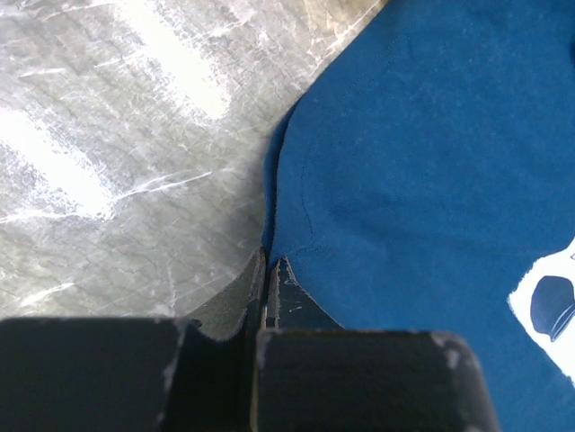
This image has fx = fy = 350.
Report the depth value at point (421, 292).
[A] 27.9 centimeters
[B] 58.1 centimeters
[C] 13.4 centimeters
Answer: A
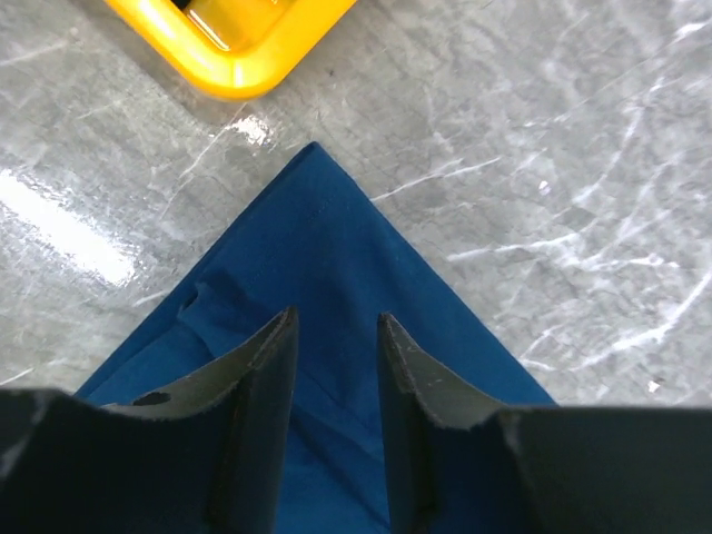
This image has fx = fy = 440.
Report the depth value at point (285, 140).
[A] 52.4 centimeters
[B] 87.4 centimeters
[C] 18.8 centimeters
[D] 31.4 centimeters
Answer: C
